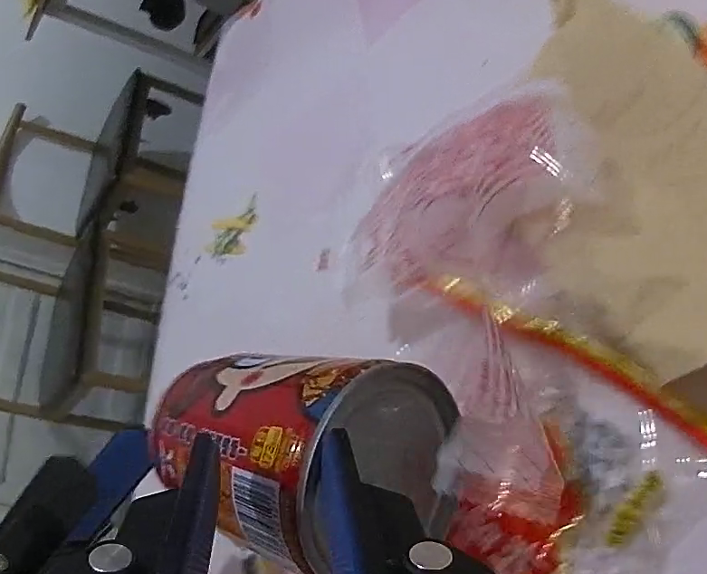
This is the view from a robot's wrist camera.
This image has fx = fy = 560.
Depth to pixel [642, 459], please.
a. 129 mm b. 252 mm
a
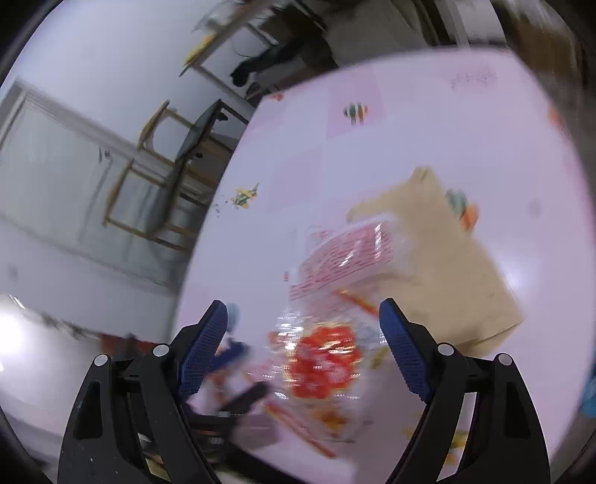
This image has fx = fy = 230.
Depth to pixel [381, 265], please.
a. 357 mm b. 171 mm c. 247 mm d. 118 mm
b
